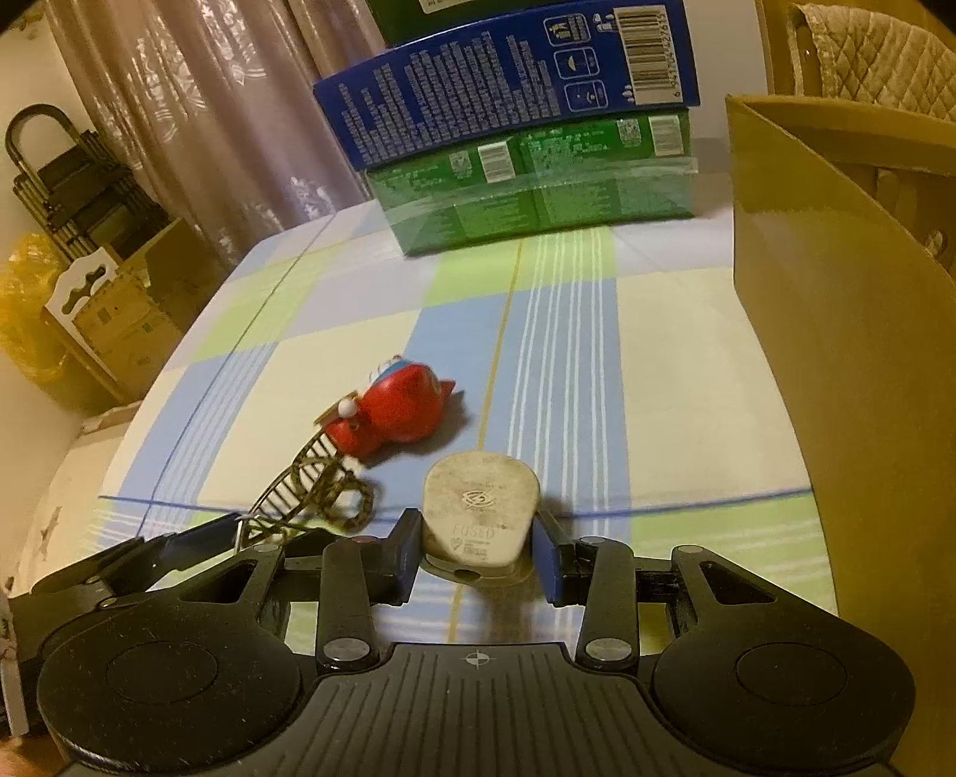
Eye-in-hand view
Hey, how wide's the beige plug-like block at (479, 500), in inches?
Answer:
A gripper closing on the beige plug-like block at (479, 500) needs an opening of about 1.3 in.
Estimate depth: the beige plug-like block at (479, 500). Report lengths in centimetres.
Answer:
The beige plug-like block at (479, 500) appears at a camera distance of 13.5 cm.
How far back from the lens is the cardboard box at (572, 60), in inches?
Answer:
The z-distance from the camera to the cardboard box at (572, 60) is 9.1 in.
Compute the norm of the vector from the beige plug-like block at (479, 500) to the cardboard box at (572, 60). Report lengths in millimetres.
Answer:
A string stretched from the beige plug-like block at (479, 500) to the cardboard box at (572, 60) would measure 292 mm.
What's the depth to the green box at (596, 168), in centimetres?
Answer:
The green box at (596, 168) lies at roughly 29.3 cm from the camera.
